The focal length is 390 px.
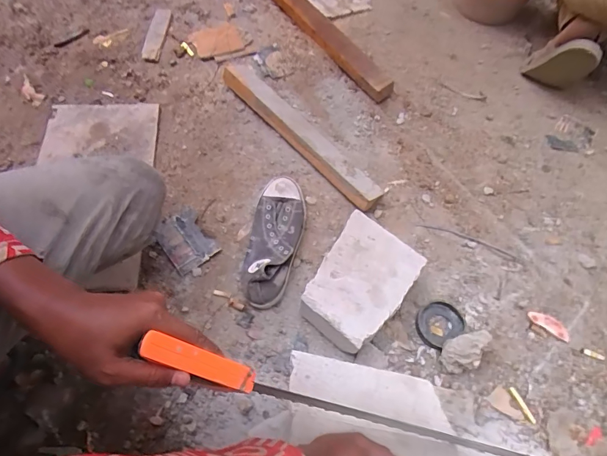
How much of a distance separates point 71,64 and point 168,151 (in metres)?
0.43

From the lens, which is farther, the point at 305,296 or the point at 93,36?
the point at 93,36

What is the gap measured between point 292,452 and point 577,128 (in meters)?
1.04

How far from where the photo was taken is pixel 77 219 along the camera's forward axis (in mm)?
526

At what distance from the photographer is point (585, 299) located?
29.42 inches

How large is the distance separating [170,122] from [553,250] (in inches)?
35.28

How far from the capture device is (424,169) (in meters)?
0.89

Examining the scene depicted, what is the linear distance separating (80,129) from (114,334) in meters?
0.76

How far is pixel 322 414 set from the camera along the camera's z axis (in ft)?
1.61

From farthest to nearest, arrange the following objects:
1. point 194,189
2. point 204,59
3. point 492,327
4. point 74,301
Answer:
point 204,59 → point 194,189 → point 492,327 → point 74,301

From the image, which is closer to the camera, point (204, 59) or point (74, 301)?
point (74, 301)

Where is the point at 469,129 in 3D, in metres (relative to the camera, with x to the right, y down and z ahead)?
(0.410, -0.244, 0.973)

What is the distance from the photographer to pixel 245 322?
704 millimetres

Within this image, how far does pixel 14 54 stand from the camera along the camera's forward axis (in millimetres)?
1079

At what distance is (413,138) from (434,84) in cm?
20.7

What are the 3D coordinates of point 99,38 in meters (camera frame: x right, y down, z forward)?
(-0.579, -0.537, 1.118)

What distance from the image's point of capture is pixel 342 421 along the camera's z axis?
48.9cm

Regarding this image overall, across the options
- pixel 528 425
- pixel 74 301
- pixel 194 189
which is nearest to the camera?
pixel 74 301

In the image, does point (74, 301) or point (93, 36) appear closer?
point (74, 301)

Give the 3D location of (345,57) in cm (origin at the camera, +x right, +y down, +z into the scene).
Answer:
(10.9, -44.3, 102.4)

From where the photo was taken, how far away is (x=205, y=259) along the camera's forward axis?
0.76m

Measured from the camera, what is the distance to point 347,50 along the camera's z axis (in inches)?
39.81

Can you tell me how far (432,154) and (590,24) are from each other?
0.51m
